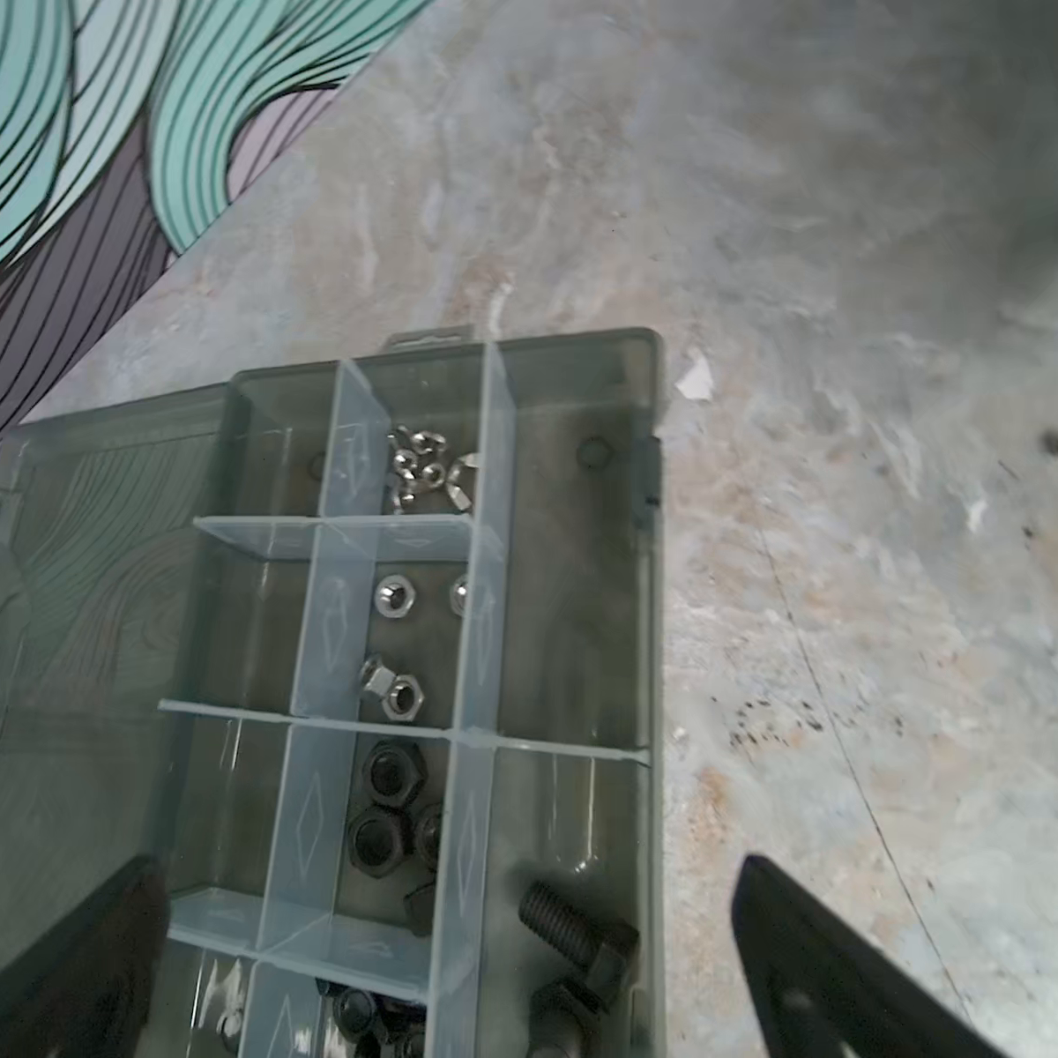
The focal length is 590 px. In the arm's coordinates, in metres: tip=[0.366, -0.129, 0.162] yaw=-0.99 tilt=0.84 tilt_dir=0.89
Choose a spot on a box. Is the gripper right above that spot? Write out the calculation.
Box: at (640, 642)
Where the gripper would land: (578, 797)
Error right in the image ≈ 0.028 m
Error up in the image ≈ 0.054 m
Image right, in the arm's axes = (cos(yaw), sin(yaw)) = (cos(-0.99), sin(-0.99)) = (0.549, -0.836)
Image up, in the arm's axes = (-sin(yaw), cos(yaw)) = (0.836, 0.549)
Move = error right × image right + error up × image up = 0.028 × (0.549, -0.836) + 0.054 × (0.836, 0.549) = (0.061, 0.006) m
Goal = tip + move = (0.366, -0.129) + (0.061, 0.006) = (0.427, -0.123) m
Length of the move = √(0.061² + 0.006²) = 0.061 m
Lined up (within 0.02 m)? 0.061 ≥ 0.02, so no
